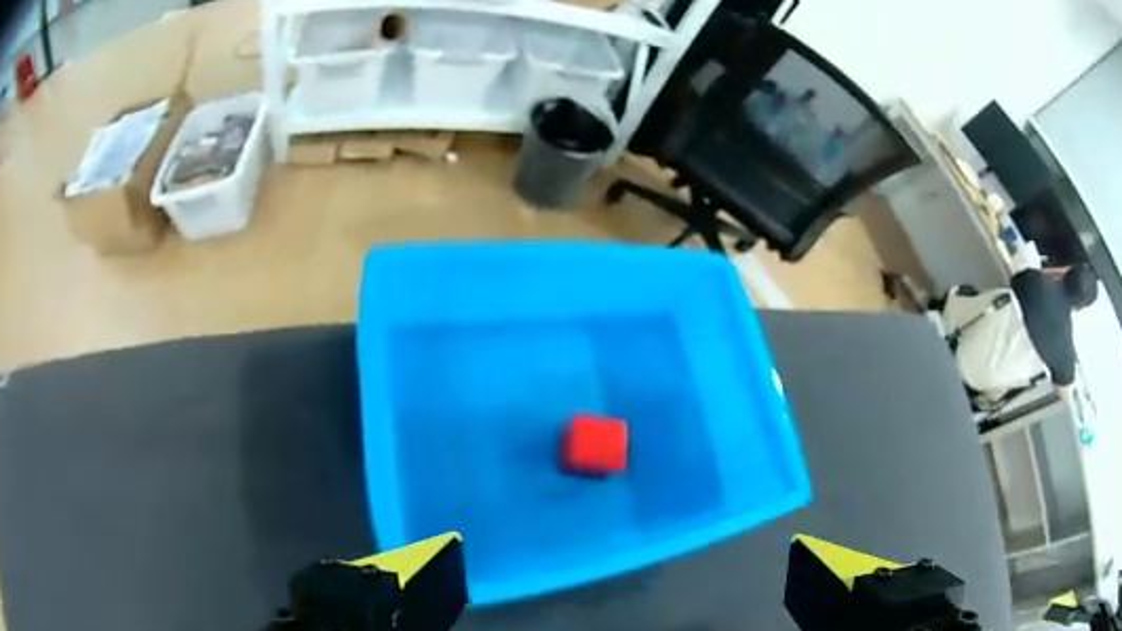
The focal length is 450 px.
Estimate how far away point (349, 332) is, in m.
0.234
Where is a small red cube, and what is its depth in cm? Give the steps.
Pixel: (593, 444)
Edge pixels: (559, 445), (627, 445)
Size in the image = 627 - 559 = 68 px
Actual size ≈ 3.7 cm
Depth = focal length × actual size / size in the image = 450 × 3.7 / 68 = 24.5 cm
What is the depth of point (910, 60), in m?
1.550
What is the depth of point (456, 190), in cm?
115.1
